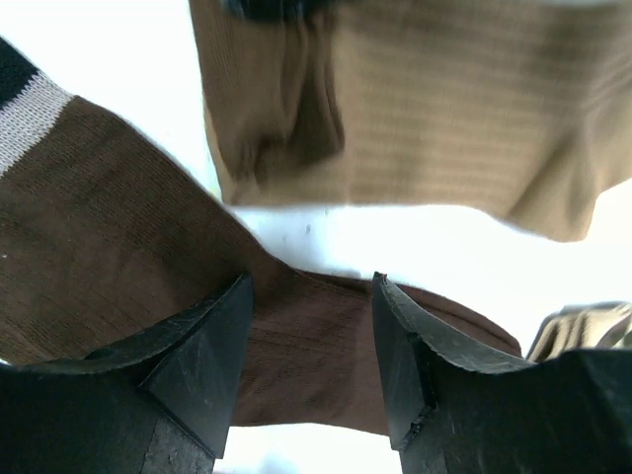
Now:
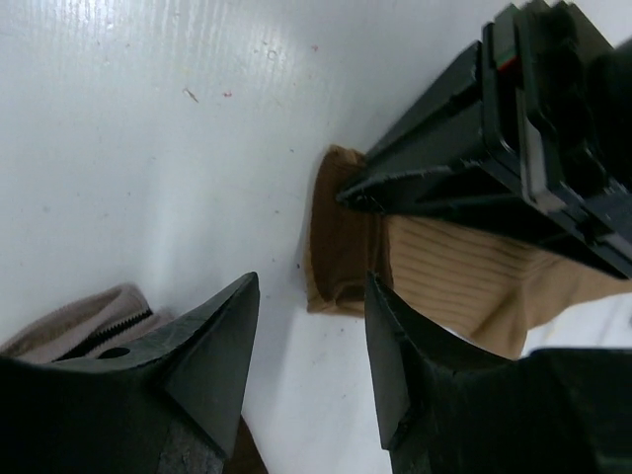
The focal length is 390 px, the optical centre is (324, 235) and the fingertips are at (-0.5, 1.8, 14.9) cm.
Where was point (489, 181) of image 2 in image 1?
out of view
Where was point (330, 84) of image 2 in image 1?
out of view
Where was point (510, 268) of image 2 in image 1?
[559, 94]
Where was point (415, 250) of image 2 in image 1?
[389, 84]
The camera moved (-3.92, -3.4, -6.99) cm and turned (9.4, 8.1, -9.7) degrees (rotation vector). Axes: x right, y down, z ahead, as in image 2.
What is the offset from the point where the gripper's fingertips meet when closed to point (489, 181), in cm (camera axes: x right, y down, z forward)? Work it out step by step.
In image 1: out of view, so can't triangulate
Depth ≈ 13.5 cm
Right of the camera = (x - centre x) · depth / focal length = (489 - 324) · 13.5 / 390 = 5.7 cm
Down from the camera = (y - centre y) · depth / focal length = (181 - 235) · 13.5 / 390 = -1.9 cm
From the fingertips = (right, down, depth) - fingertips = (5.7, -1.9, 13.5) - (-0.5, 1.8, 14.9) = (6.2, -3.7, -1.4) cm
Between the fingers? no
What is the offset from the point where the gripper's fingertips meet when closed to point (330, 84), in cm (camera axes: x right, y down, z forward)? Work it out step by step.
In image 1: out of view, so can't triangulate
Depth ≈ 17.4 cm
Right of the camera = (x - centre x) · depth / focal length = (330 - 324) · 17.4 / 390 = 0.3 cm
Down from the camera = (y - centre y) · depth / focal length = (84 - 235) · 17.4 / 390 = -6.7 cm
From the fingertips = (right, down, depth) - fingertips = (0.3, -6.7, 17.4) - (-0.5, 1.8, 14.9) = (0.8, -8.5, 2.5) cm
Between the fingers? no
